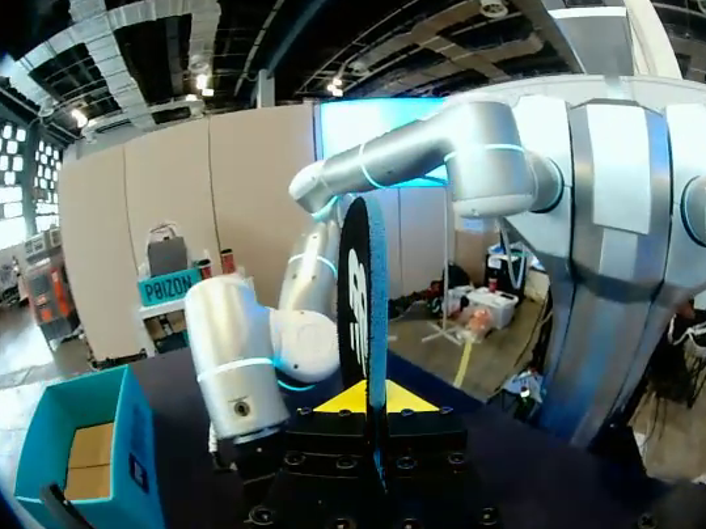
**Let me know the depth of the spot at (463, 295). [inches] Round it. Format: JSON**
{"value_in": 95}

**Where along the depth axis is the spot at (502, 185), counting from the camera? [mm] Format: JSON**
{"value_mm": 313}

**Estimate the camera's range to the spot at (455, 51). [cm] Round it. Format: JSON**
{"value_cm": 483}

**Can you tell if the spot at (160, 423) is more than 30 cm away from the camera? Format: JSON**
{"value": true}

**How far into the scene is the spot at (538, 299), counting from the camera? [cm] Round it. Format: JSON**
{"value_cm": 255}

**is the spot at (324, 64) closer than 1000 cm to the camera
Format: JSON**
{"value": true}

